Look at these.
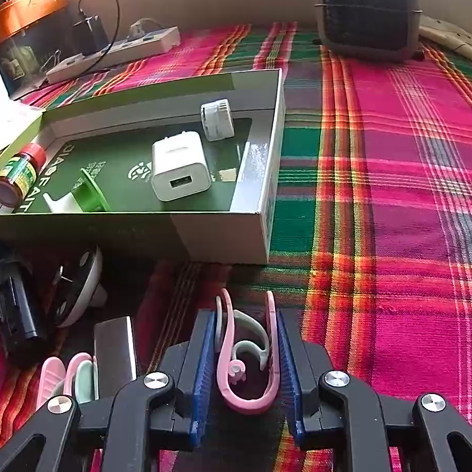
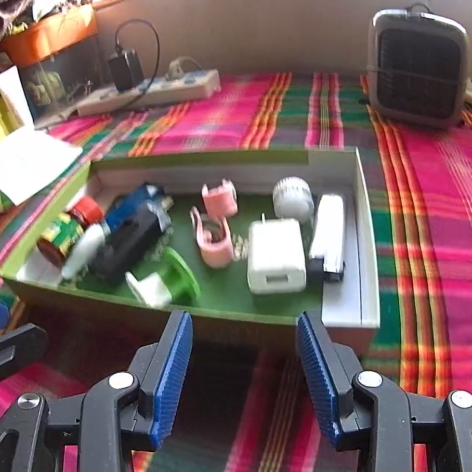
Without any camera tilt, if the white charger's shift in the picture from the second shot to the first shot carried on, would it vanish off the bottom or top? Top
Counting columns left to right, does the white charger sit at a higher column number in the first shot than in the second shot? No
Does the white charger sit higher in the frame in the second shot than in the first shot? No
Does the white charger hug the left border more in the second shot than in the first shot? No
